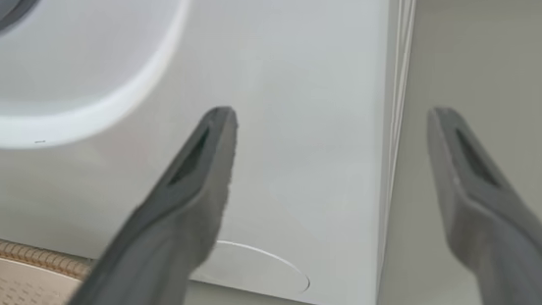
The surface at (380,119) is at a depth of 24.0 cm.
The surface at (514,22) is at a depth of 71.3 cm.
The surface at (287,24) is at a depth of 20.2 cm.
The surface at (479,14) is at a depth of 74.0 cm.
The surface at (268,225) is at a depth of 36.2 cm.
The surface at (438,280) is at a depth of 49.7 cm.
